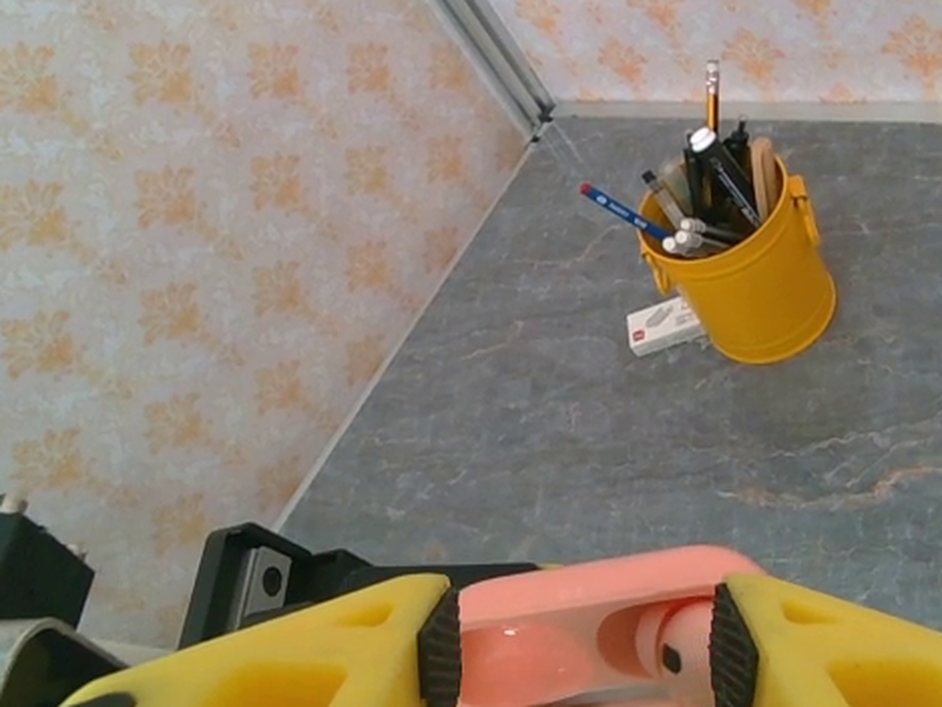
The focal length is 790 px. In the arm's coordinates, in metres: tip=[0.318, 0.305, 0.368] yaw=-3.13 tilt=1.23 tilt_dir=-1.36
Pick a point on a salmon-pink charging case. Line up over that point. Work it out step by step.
Salmon-pink charging case: at (585, 695)
Where the gripper would land: (680, 673)
Offset right in the picture ~ -0.018 m
Offset up in the picture ~ 0.001 m
Picture right, in the arm's axes = (cos(yaw), sin(yaw)) = (cos(-3.13), sin(-3.13)) = (-1.000, -0.012)
Picture up, in the arm's axes = (-sin(yaw), cos(yaw)) = (0.012, -1.000)
Move = offset right * picture right + offset up * picture up = -0.018 * (-1.000, -0.012) + 0.001 * (0.012, -1.000) = (0.018, -0.001) m
Target = tip + move = (0.318, 0.305) + (0.018, -0.001) = (0.336, 0.304) m
Length of the move = sqrt(0.018**2 + (-0.001)**2) = 0.018 m
Lined up before moving (within 0.02 m)? 0.018 < 0.02, so yes
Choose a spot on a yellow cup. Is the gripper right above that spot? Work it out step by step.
Yellow cup: at (764, 298)
Where the gripper would land: (680, 673)
Offset right in the picture ~ -0.027 m (as if seen from straight overhead; perspective puts the point's pixel right of the landing spot)
Offset up in the picture ~ 0.286 m
Picture right, in the arm's axes = (cos(yaw), sin(yaw)) = (cos(-3.13), sin(-3.13)) = (-1.000, -0.012)
Picture up, in the arm's axes = (-sin(yaw), cos(yaw)) = (0.012, -1.000)
Move = offset right * picture right + offset up * picture up = -0.027 * (-1.000, -0.012) + 0.286 * (0.012, -1.000) = (0.030, -0.286) m
Target = tip + move = (0.318, 0.305) + (0.030, -0.286) = (0.348, 0.019) m
Length of the move = sqrt(0.030**2 + (-0.286)**2) = 0.288 m
Lined up (within 0.02 m)? 0.288 >= 0.02, so no
